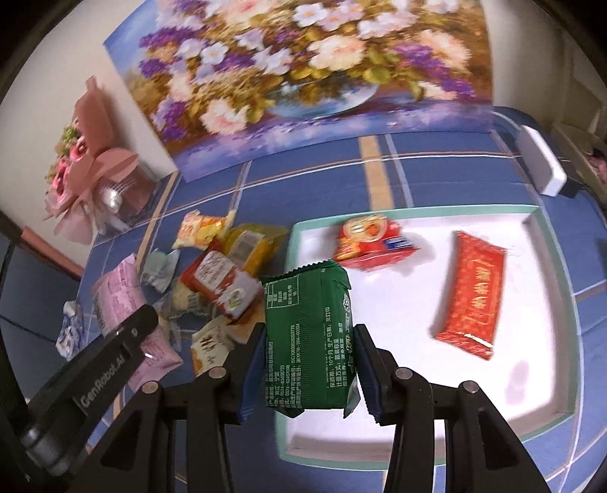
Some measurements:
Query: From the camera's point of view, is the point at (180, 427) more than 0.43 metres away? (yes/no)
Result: no
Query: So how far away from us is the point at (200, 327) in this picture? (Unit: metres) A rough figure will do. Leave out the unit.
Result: 0.26
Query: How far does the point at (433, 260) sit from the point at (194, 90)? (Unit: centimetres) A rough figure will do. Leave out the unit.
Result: 42
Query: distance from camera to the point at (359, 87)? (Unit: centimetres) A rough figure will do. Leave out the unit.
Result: 25
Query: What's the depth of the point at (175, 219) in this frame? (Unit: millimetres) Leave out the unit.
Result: 382
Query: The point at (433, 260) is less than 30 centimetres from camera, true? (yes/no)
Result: yes
